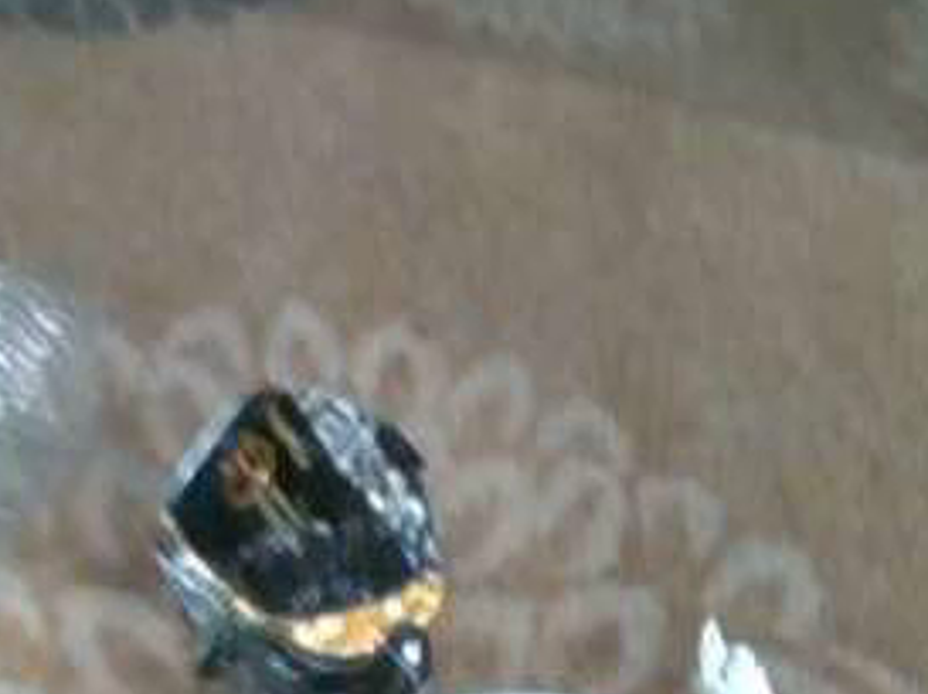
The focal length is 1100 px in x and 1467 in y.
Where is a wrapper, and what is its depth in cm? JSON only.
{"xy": [300, 546], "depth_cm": 35.7}
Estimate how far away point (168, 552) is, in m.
0.344
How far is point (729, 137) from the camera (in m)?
0.654
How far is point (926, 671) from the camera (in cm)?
39.8
